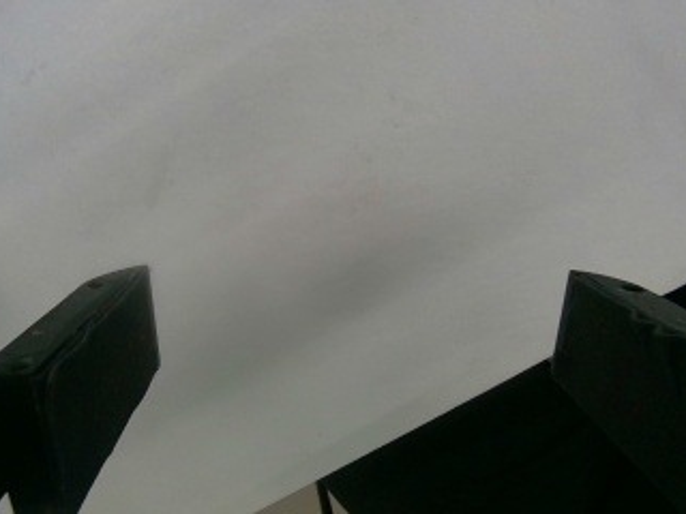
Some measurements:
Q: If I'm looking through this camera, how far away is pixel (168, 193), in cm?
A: 14.9 cm.
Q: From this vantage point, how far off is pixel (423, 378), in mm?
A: 166 mm.
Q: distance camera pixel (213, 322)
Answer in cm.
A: 15.8 cm.
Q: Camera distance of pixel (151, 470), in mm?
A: 167 mm.
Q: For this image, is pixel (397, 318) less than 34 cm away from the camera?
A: Yes.
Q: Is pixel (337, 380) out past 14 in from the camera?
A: No.
